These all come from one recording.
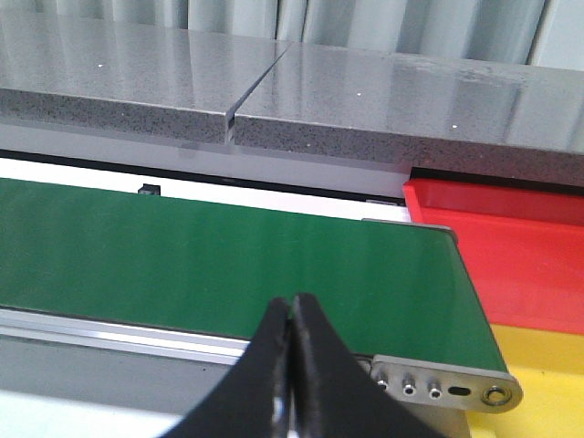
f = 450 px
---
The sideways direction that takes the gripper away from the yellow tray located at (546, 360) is left.
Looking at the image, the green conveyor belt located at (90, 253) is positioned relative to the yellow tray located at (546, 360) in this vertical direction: up.
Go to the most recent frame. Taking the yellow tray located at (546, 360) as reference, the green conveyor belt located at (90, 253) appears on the left side in the photo.
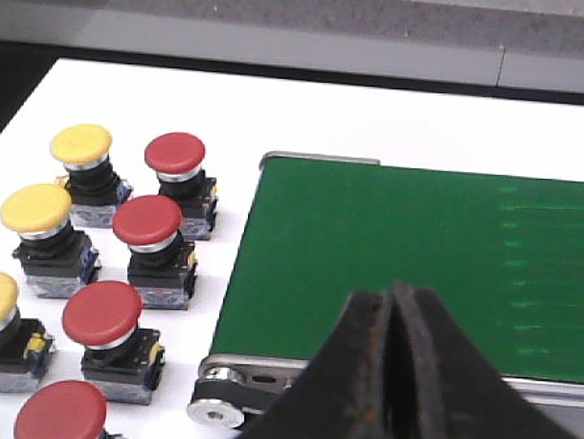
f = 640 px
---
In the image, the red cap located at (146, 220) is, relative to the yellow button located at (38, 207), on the right.
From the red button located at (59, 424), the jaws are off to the right as seen in the photo.
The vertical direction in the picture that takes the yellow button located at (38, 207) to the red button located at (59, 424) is down.
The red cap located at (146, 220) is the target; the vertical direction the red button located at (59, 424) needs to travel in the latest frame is up.
